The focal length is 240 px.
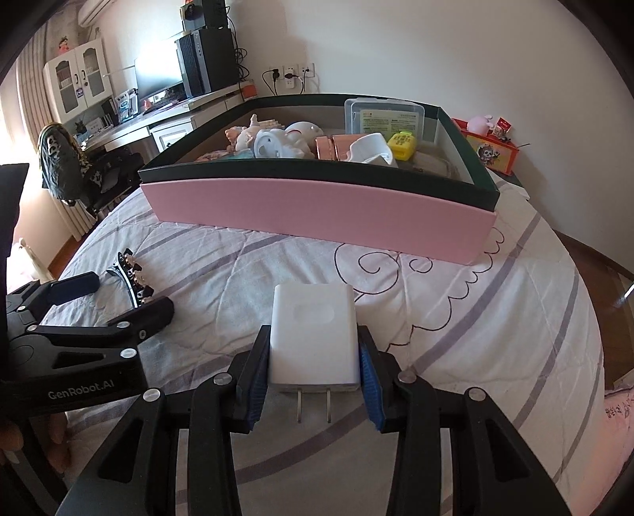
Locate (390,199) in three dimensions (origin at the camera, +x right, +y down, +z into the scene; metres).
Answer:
(0.045, -0.041, 0.130)

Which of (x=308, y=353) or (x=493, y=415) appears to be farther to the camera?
(x=308, y=353)

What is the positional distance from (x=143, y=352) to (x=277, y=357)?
93mm

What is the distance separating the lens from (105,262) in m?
0.174

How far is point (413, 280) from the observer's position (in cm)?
14.1

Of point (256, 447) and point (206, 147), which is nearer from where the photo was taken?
point (256, 447)

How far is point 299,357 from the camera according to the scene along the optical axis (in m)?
0.097

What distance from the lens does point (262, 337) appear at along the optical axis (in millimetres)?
103

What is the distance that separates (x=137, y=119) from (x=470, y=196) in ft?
5.821

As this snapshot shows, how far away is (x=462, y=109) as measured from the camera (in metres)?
0.868

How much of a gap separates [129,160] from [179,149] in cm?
172.7

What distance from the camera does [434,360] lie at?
108mm

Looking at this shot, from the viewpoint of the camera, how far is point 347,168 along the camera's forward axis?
4.95 inches

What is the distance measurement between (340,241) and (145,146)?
2.421 meters

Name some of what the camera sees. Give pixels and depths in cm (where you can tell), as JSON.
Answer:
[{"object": "clip", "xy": [132, 282], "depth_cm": 14.4}, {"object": "orange tin", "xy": [493, 153], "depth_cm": 81.2}, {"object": "white plug adapter", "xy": [312, 333], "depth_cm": 10.3}, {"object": "clear plastic case", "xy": [384, 117]}]

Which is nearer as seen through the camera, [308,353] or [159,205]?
[308,353]

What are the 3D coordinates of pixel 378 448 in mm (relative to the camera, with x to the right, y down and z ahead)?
(29, 78, 85)

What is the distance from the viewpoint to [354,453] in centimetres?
8.5
